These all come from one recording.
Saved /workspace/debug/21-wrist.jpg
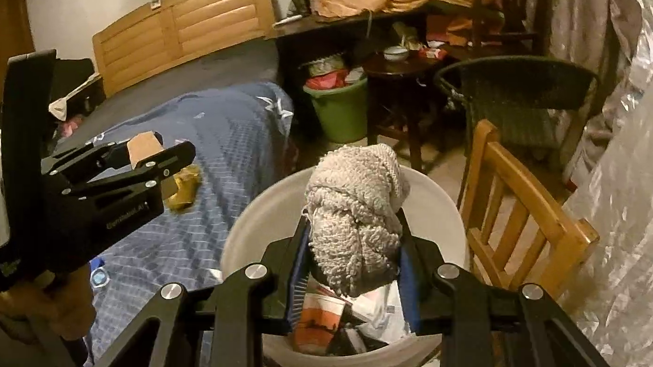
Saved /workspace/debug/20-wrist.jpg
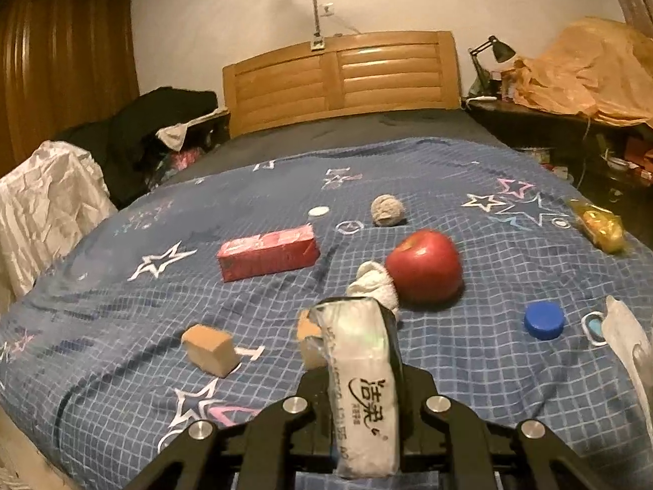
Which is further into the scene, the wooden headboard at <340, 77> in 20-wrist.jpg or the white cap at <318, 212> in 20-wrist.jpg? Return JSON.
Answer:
{"estimate": "wooden headboard"}
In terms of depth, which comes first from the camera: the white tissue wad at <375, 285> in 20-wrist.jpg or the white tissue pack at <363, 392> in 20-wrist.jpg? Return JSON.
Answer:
{"estimate": "white tissue pack"}
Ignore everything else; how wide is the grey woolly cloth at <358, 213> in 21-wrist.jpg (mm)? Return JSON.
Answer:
{"estimate_mm": 32}
